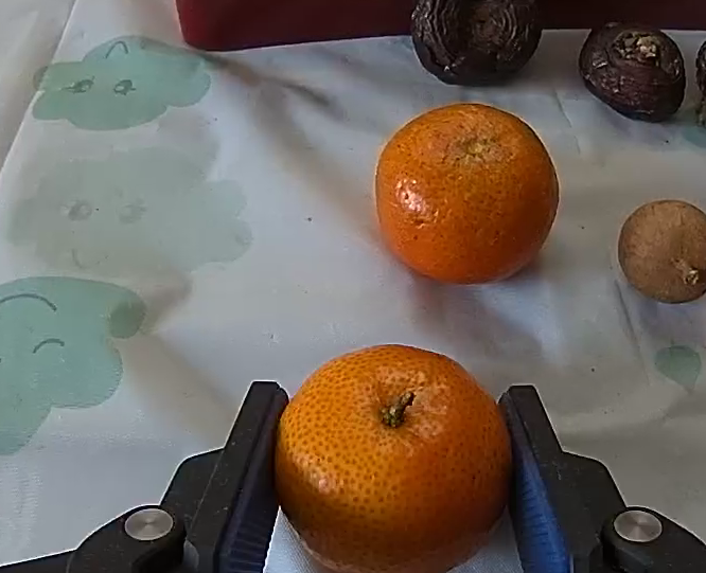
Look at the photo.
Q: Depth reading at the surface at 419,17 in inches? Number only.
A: 6.8
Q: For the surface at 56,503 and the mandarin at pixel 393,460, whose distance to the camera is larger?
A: surface at 56,503
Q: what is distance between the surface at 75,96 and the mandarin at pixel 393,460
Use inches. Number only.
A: 6.2
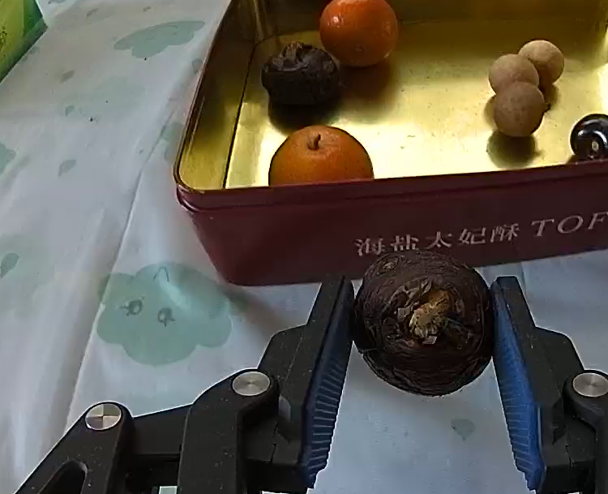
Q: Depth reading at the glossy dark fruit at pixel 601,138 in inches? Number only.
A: 7.0
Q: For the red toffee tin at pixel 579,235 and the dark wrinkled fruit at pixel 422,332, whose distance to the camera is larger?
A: red toffee tin
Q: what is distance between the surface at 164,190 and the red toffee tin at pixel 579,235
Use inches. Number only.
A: 7.0
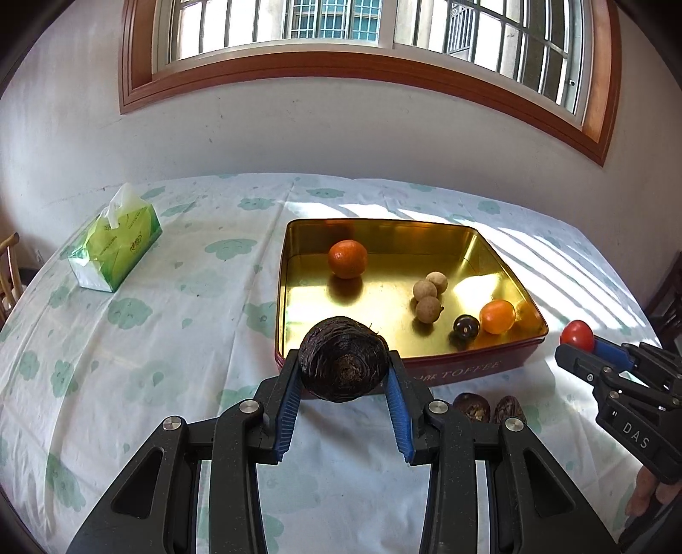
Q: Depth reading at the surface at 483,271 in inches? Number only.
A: 11.5
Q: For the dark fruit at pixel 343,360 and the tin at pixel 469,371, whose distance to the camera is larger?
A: tin
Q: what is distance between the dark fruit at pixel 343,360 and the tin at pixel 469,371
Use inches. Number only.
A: 5.5
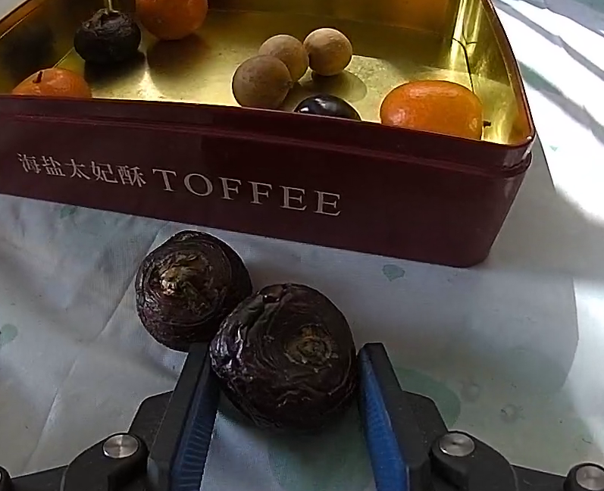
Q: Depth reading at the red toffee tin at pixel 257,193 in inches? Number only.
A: 5.6
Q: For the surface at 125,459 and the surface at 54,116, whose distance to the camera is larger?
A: surface at 54,116
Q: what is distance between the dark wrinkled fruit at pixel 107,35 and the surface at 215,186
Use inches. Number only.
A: 5.6
